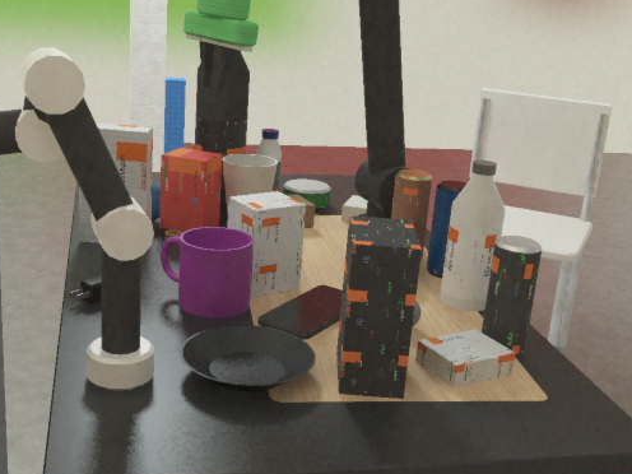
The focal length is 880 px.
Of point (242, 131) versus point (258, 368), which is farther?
point (242, 131)

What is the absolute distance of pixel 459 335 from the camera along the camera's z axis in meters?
1.016

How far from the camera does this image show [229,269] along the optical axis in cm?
106.1

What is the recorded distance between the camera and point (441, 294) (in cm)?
118.8

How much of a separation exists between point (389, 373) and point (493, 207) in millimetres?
319

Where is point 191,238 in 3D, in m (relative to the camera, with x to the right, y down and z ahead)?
(-0.158, 0.002, 1.118)

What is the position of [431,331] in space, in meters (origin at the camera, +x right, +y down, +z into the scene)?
(0.142, 0.117, 1.088)

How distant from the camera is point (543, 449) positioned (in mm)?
847

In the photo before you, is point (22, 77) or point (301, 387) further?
point (301, 387)

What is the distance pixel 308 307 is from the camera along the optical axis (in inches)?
43.63

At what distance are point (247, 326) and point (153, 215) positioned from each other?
44.2 centimetres

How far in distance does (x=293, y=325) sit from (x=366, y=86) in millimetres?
428

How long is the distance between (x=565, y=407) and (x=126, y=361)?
0.457m

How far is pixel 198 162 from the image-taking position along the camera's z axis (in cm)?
133.5

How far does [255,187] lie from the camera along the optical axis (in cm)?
140.6

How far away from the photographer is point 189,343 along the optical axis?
95.4 cm

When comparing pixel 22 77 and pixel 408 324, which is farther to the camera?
pixel 408 324
